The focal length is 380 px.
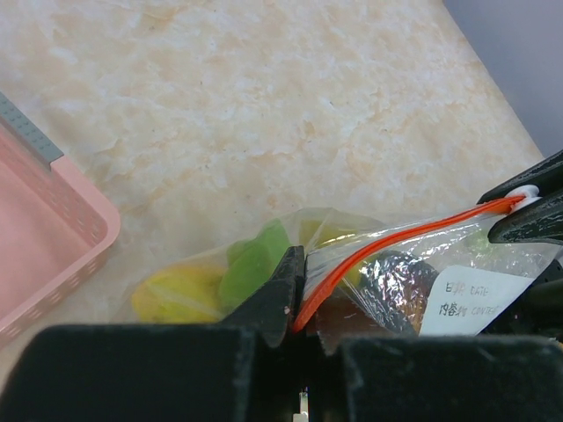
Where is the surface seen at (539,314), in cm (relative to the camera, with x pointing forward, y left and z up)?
(43.3, -30.8, -12.3)

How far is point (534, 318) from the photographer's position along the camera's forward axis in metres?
0.441

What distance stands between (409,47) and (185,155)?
42.3 centimetres

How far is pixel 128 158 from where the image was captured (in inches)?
14.03

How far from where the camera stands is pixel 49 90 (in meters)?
0.353

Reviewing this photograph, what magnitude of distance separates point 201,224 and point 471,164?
407 mm

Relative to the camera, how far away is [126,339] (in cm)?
3.4

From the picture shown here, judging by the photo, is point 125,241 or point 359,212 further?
point 359,212

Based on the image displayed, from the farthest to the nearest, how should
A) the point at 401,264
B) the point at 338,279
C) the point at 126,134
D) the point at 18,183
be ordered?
the point at 126,134 > the point at 18,183 > the point at 401,264 > the point at 338,279

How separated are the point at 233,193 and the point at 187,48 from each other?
17.9 centimetres

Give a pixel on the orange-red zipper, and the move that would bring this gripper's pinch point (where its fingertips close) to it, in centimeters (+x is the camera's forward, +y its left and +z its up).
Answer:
(398, 236), offset (-0.3, -3.8, 1.0)

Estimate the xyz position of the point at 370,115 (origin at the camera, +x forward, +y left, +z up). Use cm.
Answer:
(50.0, -11.9, 12.7)

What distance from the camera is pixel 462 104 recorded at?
0.591 m

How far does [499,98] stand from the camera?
64.3 centimetres

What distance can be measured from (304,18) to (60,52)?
30.9 centimetres

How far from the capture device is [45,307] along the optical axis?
262mm

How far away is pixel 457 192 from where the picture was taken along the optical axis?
20.09 inches

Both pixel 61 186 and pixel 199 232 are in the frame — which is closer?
pixel 61 186
